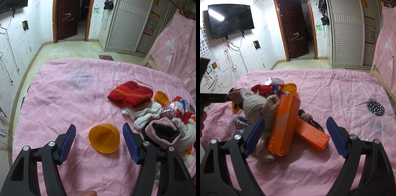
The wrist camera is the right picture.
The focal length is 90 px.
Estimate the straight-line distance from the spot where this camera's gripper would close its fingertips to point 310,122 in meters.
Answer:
0.035

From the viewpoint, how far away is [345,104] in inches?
7.37

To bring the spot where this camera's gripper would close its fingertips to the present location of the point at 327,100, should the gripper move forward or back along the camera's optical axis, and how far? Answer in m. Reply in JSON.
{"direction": "forward", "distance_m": 0.075}

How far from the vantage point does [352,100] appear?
191 millimetres

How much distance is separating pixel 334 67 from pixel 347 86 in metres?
1.895

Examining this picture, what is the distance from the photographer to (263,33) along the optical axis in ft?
5.423

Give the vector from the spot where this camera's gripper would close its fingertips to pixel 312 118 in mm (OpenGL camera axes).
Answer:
(29, -4, -32)

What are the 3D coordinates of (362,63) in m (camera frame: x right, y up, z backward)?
(1.501, 0.776, -1.647)

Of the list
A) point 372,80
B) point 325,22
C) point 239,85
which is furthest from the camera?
point 325,22

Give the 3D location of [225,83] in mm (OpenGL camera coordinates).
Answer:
(-915, 168, -892)

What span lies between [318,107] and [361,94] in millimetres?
123

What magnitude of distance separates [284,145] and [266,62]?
2.174 m

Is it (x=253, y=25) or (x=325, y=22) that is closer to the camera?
(x=253, y=25)

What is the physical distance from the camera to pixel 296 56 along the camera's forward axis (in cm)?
261.2

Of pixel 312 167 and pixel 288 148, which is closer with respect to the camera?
pixel 312 167

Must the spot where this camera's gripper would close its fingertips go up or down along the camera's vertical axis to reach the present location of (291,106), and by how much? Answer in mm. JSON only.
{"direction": "up", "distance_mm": 20}

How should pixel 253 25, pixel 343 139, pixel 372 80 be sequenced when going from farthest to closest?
pixel 253 25
pixel 372 80
pixel 343 139

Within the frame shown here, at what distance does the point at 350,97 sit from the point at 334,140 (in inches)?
5.97

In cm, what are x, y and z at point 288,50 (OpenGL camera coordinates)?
(-24.7, 133.2, -237.2)

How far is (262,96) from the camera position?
140 millimetres

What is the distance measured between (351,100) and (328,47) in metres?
2.181

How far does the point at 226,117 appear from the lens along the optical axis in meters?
0.199

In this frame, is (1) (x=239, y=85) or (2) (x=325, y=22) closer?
(1) (x=239, y=85)

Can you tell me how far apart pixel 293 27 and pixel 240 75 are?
6.588 feet

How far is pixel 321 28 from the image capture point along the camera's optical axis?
69.73 inches

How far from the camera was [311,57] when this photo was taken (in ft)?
8.136

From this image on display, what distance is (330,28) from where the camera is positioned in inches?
51.93
